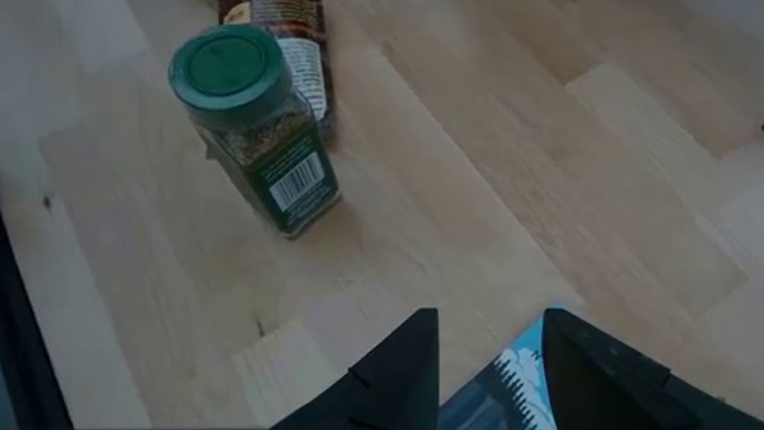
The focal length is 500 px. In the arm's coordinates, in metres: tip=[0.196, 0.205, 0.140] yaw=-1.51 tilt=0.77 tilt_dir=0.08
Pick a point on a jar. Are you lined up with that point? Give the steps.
Jar: pixel (231, 80)
Where the gripper would land if lowered straight down: (471, 398)
Offset right in the picture ≈ -0.096 m
Offset up in the picture ≈ 0.111 m
Picture right, in the arm's axes = (cos(yaw), sin(yaw)) = (cos(-1.51), sin(-1.51)) = (0.061, -0.998)
Picture up, in the arm's axes = (-sin(yaw), cos(yaw)) = (0.998, 0.061)
Move = offset right × picture right + offset up × picture up = -0.096 × (0.061, -0.998) + 0.111 × (0.998, 0.061) = (0.105, 0.103) m
Target = tip + move = (0.196, 0.205) + (0.105, 0.103) = (0.301, 0.308) m
Length of the move = √(0.105² + 0.103²) = 0.147 m
Lined up (within 0.02 m)? 0.147 ≥ 0.02, so no
